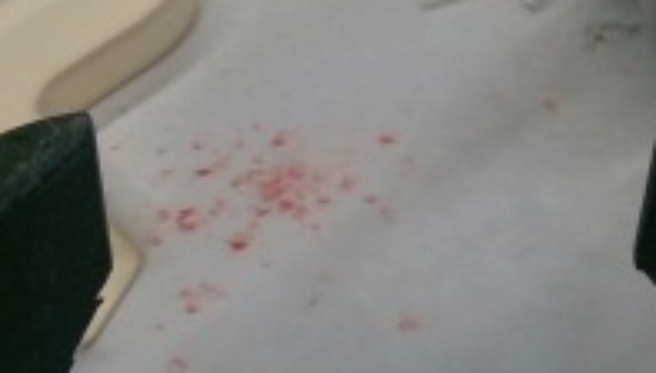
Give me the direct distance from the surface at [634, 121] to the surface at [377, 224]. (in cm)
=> Looks like 7.2cm.
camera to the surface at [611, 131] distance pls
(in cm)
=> Roughly 18.8cm from the viewpoint.
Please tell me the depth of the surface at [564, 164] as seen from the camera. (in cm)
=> Somewhere near 18.6cm.
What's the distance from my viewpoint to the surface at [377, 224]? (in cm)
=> I'd say 18.8cm.
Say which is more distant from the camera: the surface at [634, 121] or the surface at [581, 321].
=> It's the surface at [634, 121].
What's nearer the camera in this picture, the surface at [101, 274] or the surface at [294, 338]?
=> The surface at [101, 274], it seems.
